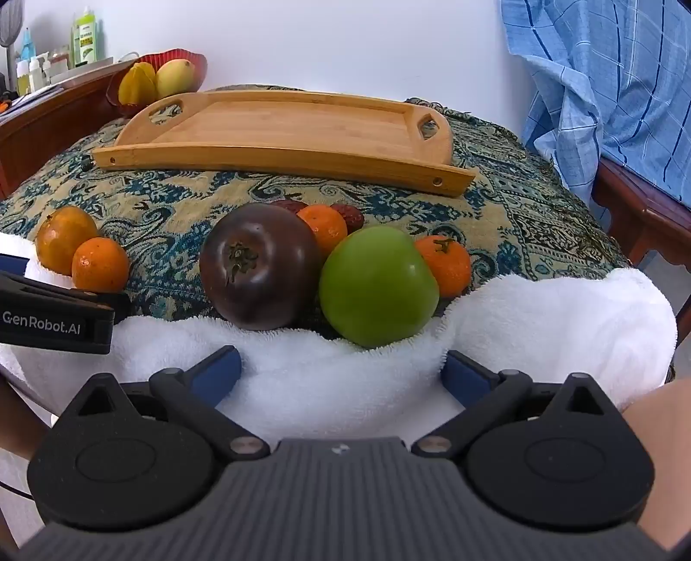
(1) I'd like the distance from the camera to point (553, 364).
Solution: 13.0 cm
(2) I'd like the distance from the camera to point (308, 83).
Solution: 67.3 cm
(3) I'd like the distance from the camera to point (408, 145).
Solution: 32.9 cm
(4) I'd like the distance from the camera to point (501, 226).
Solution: 24.3 cm
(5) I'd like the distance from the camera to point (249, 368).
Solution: 14.2 cm
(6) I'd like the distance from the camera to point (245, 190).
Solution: 24.7 cm
